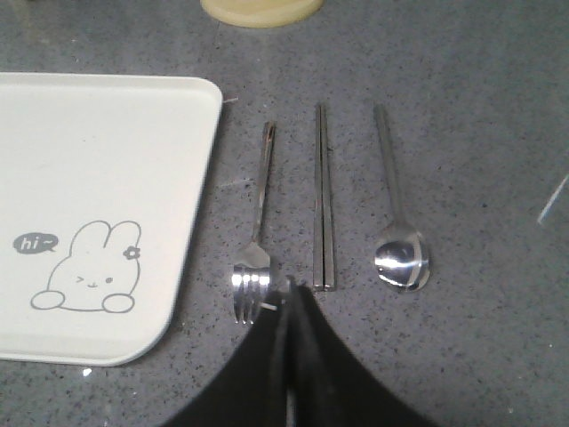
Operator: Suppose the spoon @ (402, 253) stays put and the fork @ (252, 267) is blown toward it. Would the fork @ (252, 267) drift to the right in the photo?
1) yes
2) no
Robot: 1
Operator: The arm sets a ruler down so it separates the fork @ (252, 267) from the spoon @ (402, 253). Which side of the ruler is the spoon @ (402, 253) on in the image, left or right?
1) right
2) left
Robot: 1
